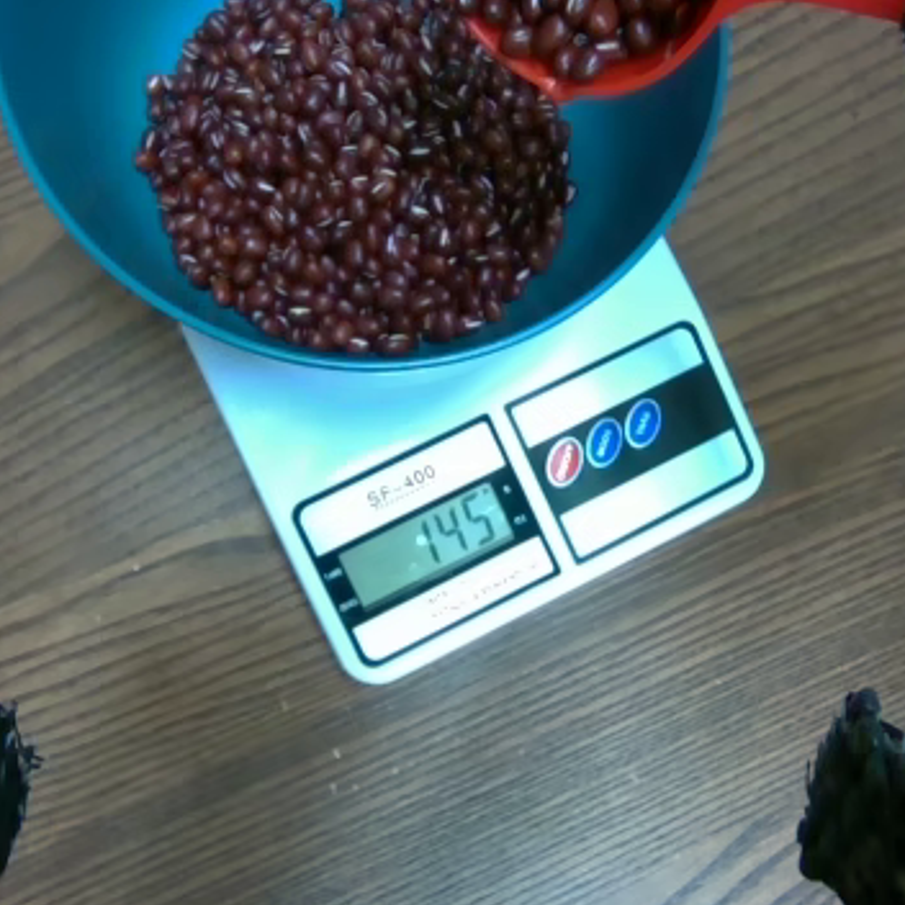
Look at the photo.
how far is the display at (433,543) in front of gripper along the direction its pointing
around 15.2 centimetres
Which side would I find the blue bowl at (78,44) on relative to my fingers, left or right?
left
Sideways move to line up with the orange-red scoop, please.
3.6 centimetres to the right
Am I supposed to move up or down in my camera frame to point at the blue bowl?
up
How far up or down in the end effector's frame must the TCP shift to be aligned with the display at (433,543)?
6.7 centimetres down
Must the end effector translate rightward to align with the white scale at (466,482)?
yes
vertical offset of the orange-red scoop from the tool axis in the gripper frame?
6.9 centimetres up
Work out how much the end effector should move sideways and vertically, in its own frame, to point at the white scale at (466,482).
1.1 centimetres to the right, 4.9 centimetres down
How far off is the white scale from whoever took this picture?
around 26.0 centimetres
